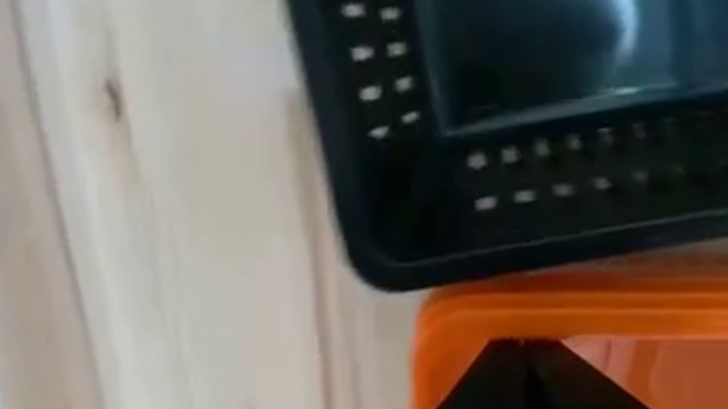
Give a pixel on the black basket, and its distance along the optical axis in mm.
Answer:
(678, 74), 190 mm

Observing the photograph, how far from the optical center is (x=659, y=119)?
17.5 cm

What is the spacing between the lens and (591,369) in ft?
0.280

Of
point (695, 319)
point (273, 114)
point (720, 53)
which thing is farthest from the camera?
point (273, 114)

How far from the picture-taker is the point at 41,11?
0.717 feet

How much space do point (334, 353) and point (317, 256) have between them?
3.4cm

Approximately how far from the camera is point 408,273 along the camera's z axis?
104 millimetres

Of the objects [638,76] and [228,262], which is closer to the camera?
[638,76]

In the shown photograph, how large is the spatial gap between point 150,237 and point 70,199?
27mm

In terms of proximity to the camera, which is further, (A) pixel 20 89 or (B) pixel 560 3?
(A) pixel 20 89

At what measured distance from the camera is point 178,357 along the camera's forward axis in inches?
9.36

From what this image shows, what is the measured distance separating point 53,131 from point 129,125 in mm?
24

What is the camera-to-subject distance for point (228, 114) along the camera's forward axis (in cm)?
21.8

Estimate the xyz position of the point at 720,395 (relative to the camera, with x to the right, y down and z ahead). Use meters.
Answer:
(0.111, 0.059, 0.196)

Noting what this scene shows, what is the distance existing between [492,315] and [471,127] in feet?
0.340

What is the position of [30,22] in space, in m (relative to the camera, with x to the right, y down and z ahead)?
(-0.097, -0.053, 0.220)

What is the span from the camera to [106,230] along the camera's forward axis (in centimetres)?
23.1

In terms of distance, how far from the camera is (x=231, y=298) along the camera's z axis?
0.231m
